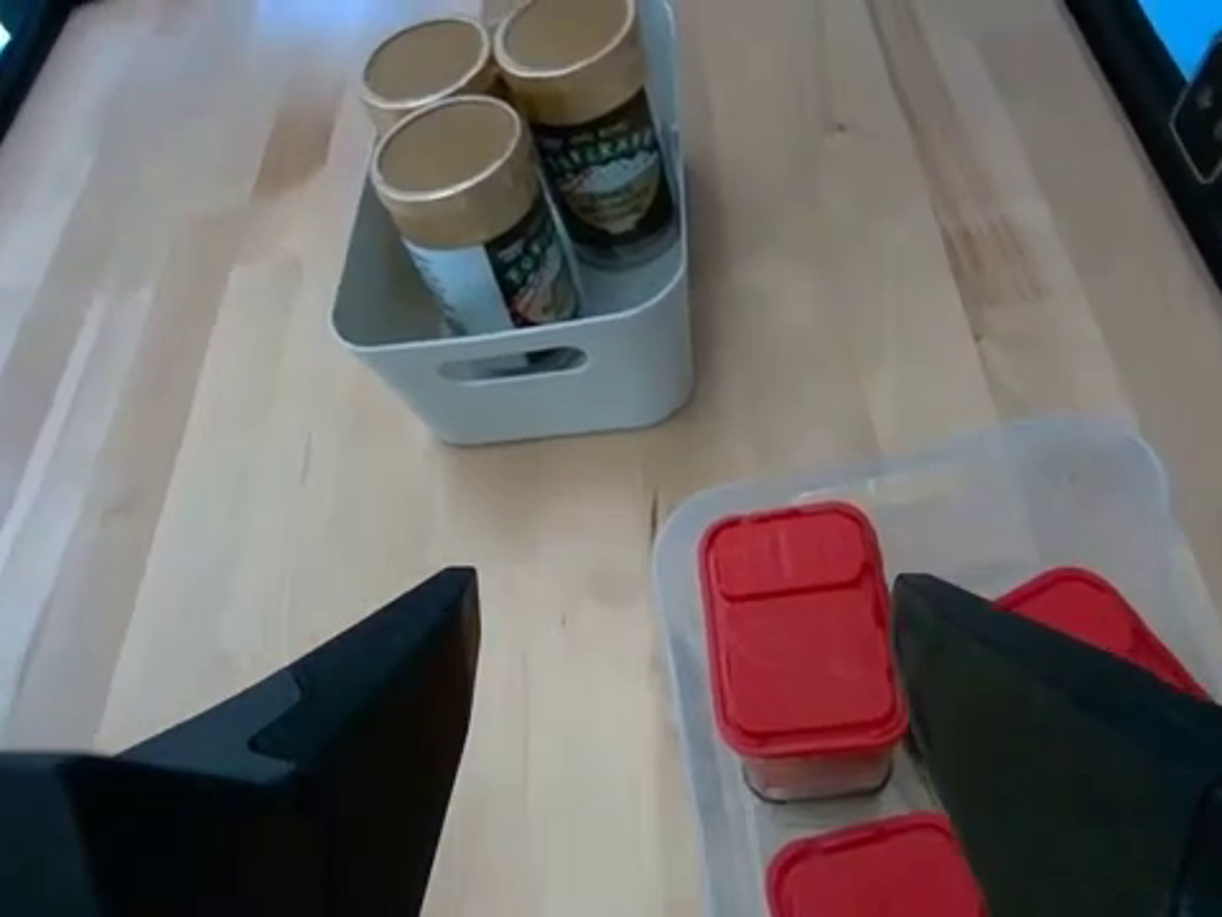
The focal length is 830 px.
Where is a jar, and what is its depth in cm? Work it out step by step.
Position in the image: (449, 169)
Edge pixels: (405, 242), (543, 197)
Span in pixels = √((543 − 405)² + (242 − 197)²) = 145 px
Real span ≈ 5.5 cm
Depth = focal length × real span ÷ span in pixels = 830 × 5.5 ÷ 145 = 31.5 cm
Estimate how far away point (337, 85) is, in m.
0.55
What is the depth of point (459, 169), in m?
0.29
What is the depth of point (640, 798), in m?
0.28
